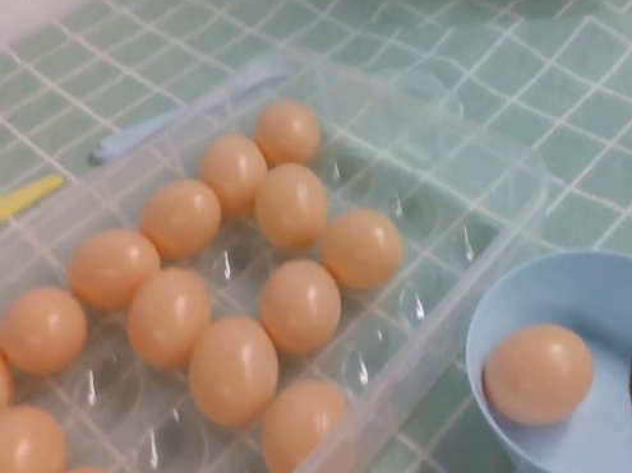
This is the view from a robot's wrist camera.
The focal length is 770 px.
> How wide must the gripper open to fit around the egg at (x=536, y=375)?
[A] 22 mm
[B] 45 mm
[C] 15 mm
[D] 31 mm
B
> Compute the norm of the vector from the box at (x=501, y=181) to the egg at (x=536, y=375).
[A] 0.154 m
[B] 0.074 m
A
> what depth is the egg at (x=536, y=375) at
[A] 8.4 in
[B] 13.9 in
B
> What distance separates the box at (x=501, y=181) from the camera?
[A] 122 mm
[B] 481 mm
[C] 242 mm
B
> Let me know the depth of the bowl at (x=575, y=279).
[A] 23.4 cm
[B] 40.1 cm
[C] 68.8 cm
B
